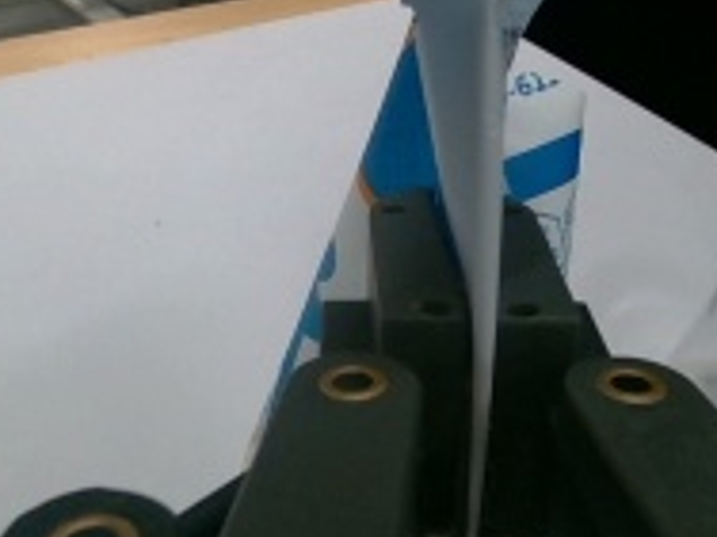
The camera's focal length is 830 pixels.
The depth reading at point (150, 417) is 28.1 cm.
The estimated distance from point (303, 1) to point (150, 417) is 38.7 cm.
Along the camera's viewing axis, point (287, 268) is 35.5 cm out.
